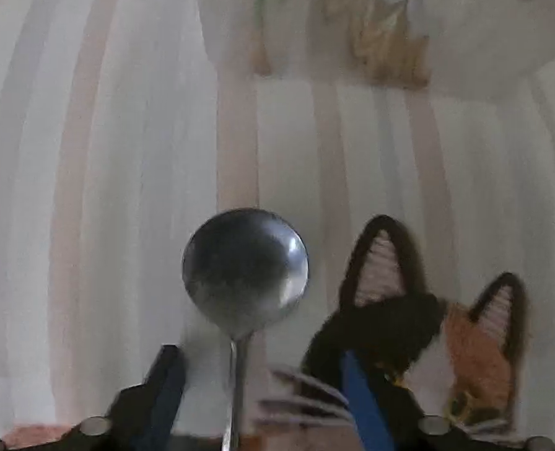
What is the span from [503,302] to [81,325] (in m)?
0.175

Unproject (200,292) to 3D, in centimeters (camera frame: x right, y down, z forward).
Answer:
(-2.4, 2.1, 11.7)

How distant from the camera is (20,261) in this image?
0.120 meters

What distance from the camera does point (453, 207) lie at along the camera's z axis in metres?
0.153

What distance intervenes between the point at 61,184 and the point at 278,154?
8.4 cm

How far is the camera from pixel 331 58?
13.7 cm

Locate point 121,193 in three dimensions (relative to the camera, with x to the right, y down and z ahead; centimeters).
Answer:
(-5.7, -1.2, 13.1)

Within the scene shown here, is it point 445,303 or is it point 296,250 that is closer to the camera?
point 296,250

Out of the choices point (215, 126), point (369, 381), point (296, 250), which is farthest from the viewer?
point (215, 126)

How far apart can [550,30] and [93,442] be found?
0.183 m

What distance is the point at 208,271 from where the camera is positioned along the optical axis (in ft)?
0.382

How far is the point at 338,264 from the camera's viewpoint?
13.8cm

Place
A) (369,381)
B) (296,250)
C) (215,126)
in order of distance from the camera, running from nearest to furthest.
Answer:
1. (369,381)
2. (296,250)
3. (215,126)

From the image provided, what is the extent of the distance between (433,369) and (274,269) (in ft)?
0.262

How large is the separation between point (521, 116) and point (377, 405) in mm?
179

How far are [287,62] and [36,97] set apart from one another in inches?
4.18

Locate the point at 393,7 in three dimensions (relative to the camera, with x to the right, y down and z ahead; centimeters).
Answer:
(3.6, -6.9, 10.1)

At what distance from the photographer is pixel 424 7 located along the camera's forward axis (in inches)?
3.93

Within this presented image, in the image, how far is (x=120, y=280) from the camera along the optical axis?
125mm

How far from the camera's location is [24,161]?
12.7 centimetres

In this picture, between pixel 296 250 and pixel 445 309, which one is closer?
pixel 296 250

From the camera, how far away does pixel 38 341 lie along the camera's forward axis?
115 millimetres
